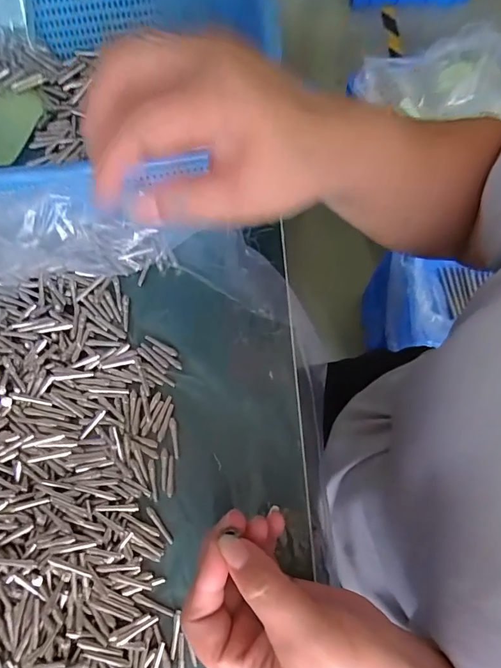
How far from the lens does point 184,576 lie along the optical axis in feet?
0.796

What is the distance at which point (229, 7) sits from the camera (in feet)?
1.364

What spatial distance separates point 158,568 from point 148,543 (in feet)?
0.058

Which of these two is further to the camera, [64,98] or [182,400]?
[64,98]

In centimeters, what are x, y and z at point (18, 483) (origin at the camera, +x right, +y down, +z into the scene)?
(-16.0, 10.4, 25.3)

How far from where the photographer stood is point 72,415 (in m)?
0.285

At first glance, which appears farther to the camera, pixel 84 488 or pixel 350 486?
pixel 350 486

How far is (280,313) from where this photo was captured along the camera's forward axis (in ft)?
1.060

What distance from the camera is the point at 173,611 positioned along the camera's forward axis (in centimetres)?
23.2

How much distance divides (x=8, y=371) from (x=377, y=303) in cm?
103.5

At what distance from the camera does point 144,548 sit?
0.248 meters

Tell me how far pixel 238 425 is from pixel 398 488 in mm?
145

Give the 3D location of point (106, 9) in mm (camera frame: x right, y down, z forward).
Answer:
(-128, -265, 413)

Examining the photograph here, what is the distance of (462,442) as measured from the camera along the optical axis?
259 mm

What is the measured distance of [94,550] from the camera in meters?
0.237

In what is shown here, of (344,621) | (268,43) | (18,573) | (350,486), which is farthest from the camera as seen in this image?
(268,43)

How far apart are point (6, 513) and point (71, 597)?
7.0cm

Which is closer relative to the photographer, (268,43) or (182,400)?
(182,400)

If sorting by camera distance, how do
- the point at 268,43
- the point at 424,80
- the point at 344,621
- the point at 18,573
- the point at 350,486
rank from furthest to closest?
1. the point at 424,80
2. the point at 268,43
3. the point at 350,486
4. the point at 18,573
5. the point at 344,621

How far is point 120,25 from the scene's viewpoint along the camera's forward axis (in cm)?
42.5

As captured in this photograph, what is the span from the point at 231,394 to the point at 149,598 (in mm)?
151

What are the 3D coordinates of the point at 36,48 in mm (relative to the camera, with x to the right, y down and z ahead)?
(-191, -238, 407)

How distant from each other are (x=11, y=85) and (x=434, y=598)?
20.67 inches
